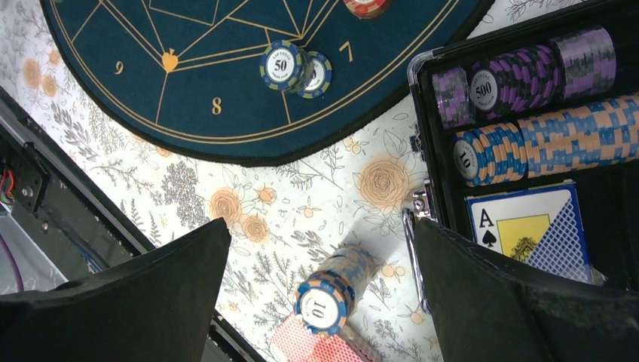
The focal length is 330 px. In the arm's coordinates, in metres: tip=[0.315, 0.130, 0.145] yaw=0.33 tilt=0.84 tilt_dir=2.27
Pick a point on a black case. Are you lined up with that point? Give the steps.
Black case: at (609, 195)
Where the gripper would land if lowered straight down: (386, 189)
Error right in the picture ≈ 0.147 m
Error up in the picture ≈ 0.004 m
Picture right, in the arm's axes = (cos(yaw), sin(yaw)) = (cos(0.33), sin(0.33)) = (0.946, 0.324)
Picture up, in the arm's axes = (-sin(yaw), cos(yaw)) = (-0.324, 0.946)
Move = error right × picture right + error up × picture up = 0.147 × (0.946, 0.324) + 0.004 × (-0.324, 0.946) = (0.138, 0.051) m
Target = tip + move = (0.315, 0.130) + (0.138, 0.051) = (0.453, 0.181) m
Distance to move = √(0.138² + 0.051²) = 0.147 m
Lined up (within 0.02 m)? 0.147 ≥ 0.02, so no
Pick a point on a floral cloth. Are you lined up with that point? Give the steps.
Floral cloth: at (320, 201)
Where the gripper would land if lowered straight down: (386, 189)
Error right in the picture ≈ -0.061 m
Error up in the picture ≈ -0.015 m
Picture right, in the arm's axes = (cos(yaw), sin(yaw)) = (cos(0.33), sin(0.33)) = (0.946, 0.324)
Picture up, in the arm's axes = (-sin(yaw), cos(yaw)) = (-0.324, 0.946)
Move = error right × picture right + error up × picture up = -0.061 × (0.946, 0.324) + (-0.015) × (-0.324, 0.946) = (-0.053, -0.034) m
Target = tip + move = (0.315, 0.130) + (-0.053, -0.034) = (0.262, 0.096) m
Distance to move = √((-0.053)² + (-0.034)²) = 0.063 m
Lined up (within 0.02 m)? 0.063 ≥ 0.02, so no
